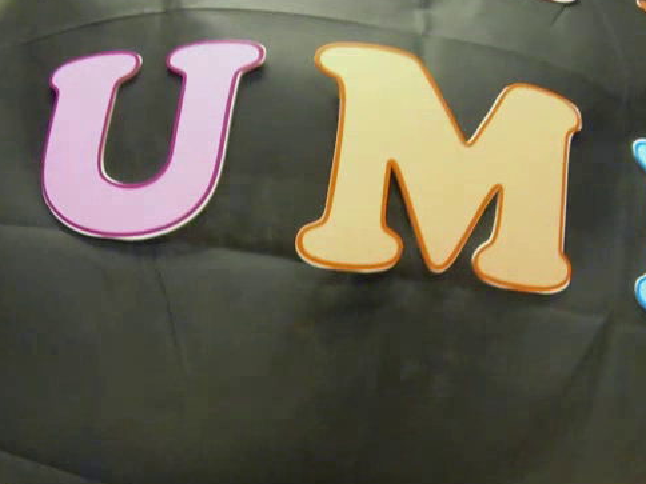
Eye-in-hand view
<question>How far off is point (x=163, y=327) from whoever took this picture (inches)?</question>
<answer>Around 17 in.</answer>
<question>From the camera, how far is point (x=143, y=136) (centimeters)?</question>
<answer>Around 46 cm.</answer>
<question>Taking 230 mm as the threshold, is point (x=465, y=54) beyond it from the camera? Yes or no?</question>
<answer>Yes.</answer>
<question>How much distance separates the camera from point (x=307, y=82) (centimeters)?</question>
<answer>Around 47 cm.</answer>
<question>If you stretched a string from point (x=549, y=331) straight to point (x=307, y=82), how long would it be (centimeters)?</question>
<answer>Around 43 cm.</answer>
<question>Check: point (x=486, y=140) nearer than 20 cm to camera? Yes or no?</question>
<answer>No.</answer>
